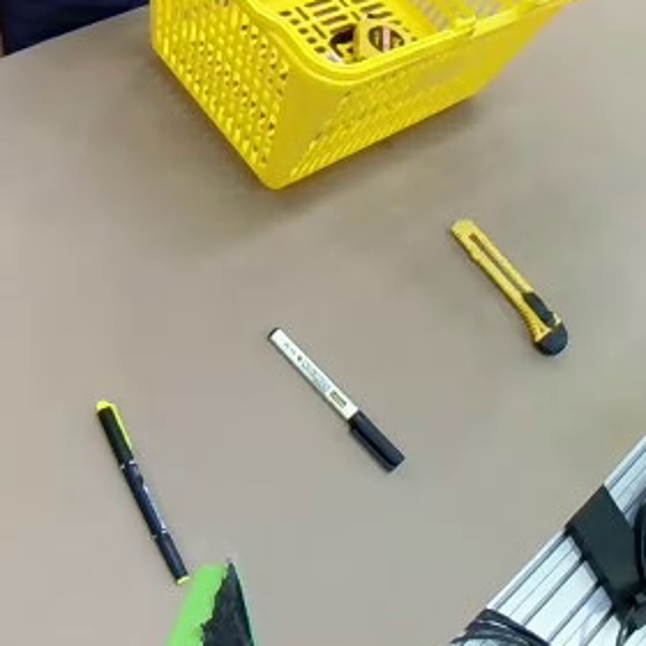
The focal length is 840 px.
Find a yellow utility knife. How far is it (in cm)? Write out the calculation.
Location: (545, 326)
Endpoints: (464, 220), (561, 351)
Apparent size = √((561 - 464)² + (351 - 220)²) = 163 px
Real size ≈ 14.5 cm
Depth = focal length · real size / apparent size = 840 · 14.5 / 163 = 74.7 cm
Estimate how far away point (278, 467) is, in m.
0.58
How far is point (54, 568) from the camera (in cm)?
48.2
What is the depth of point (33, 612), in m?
0.46
